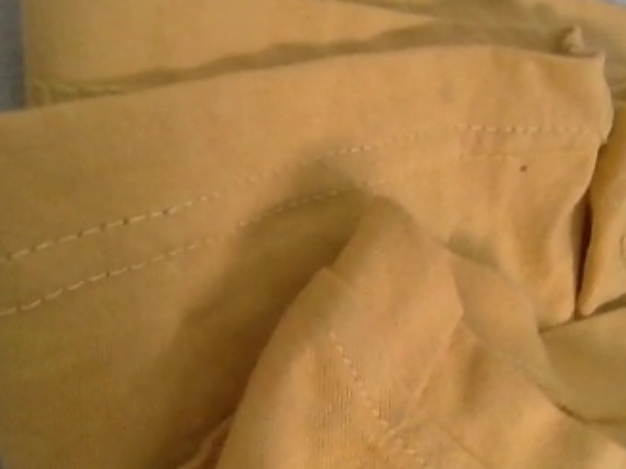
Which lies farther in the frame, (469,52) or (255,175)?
(469,52)

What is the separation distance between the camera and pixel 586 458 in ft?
0.452

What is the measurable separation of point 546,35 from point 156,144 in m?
0.105

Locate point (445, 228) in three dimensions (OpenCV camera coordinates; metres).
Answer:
(0.025, -0.001, 0.139)

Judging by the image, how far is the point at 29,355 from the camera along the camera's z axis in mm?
91

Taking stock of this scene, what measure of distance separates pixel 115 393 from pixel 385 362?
0.039 meters

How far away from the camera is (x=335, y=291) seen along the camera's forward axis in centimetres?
10.5

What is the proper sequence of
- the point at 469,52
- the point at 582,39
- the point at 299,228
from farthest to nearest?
1. the point at 582,39
2. the point at 469,52
3. the point at 299,228

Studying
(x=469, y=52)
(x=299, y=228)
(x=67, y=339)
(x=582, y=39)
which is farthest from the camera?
(x=582, y=39)

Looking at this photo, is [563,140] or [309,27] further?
[563,140]

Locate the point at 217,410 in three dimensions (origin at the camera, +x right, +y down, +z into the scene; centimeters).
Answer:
(-1.4, 2.5, 10.6)

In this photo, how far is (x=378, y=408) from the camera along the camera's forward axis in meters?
0.109

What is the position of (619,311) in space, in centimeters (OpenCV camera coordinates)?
(7.5, 1.9, 18.0)

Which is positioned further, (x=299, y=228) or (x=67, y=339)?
(x=299, y=228)

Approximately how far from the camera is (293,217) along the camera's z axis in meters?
0.114

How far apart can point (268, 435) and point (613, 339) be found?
0.364 ft

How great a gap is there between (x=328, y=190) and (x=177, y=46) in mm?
33

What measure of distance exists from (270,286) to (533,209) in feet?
0.223

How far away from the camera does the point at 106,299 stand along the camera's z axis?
9.5 cm

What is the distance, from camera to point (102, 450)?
9.6 cm

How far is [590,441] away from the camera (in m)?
0.139

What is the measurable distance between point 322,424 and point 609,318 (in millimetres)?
102

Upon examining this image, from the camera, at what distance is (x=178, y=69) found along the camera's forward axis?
0.101 metres
